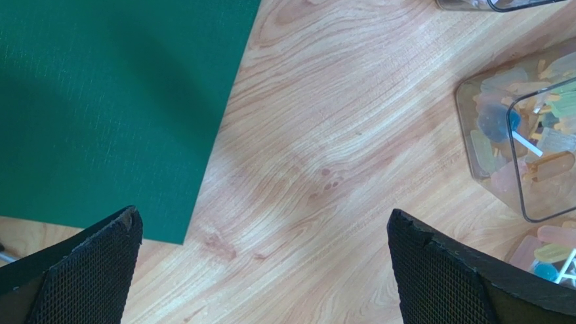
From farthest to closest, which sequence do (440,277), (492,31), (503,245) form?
(503,245), (492,31), (440,277)

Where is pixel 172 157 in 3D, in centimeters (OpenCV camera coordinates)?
(-7.4, -0.3, 26.9)

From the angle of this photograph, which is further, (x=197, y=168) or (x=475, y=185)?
(x=475, y=185)

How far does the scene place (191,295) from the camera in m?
0.313

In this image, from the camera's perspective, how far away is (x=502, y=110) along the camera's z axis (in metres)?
0.239

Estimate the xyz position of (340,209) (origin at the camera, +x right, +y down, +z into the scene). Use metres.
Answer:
(0.037, 0.034, 0.304)

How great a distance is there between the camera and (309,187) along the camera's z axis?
0.296 m

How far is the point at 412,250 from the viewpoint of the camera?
124mm

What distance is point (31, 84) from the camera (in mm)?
226

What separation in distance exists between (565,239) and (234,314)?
245 mm

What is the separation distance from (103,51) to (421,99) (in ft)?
0.652

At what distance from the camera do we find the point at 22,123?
23.1cm

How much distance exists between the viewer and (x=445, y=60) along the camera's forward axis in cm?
27.7

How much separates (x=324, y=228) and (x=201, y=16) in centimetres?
16.5

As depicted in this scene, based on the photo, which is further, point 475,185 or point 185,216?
point 475,185

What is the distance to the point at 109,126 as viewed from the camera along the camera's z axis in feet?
0.818

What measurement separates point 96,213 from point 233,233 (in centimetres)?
9.3

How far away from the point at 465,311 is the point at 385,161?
208 mm

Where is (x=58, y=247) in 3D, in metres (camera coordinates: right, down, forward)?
(-0.054, 0.020, 0.097)

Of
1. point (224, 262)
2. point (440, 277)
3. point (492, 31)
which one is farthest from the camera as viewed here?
point (224, 262)

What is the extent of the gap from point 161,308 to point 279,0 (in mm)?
232

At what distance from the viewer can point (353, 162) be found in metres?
0.293

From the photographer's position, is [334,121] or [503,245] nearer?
[334,121]
